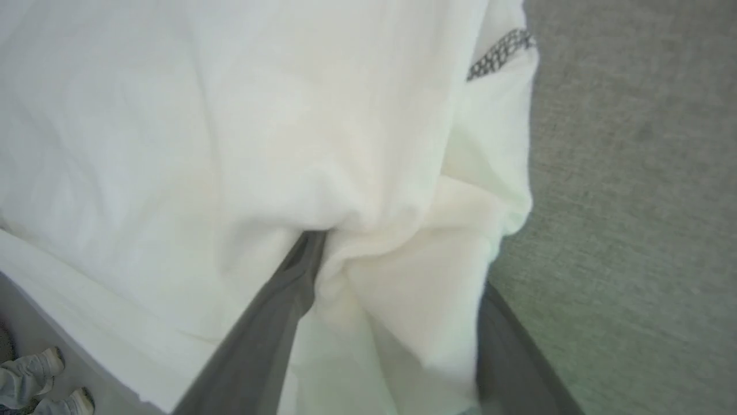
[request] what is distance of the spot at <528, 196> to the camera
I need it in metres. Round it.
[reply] I'd say 0.08 metres.
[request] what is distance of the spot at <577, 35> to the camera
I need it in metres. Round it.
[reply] I'd say 0.07 metres.
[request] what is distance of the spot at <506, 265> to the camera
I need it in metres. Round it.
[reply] I'd say 0.08 metres.
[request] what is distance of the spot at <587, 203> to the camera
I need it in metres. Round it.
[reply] I'd say 0.07 metres.
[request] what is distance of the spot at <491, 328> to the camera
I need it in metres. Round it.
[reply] I'd say 0.07 metres.
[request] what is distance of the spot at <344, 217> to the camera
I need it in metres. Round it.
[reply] I'd say 0.09 metres.
